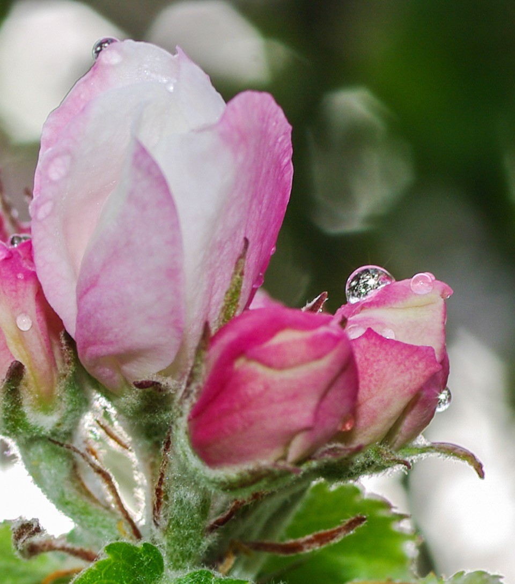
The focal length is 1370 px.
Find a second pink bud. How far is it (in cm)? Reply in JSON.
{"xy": [274, 387], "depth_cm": 7.2}
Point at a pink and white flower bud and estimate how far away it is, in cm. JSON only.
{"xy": [153, 205], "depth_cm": 7.2}
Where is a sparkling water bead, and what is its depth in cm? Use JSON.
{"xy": [366, 282], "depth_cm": 8.5}
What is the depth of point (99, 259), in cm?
7.4
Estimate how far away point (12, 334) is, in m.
0.080
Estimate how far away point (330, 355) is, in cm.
7.1
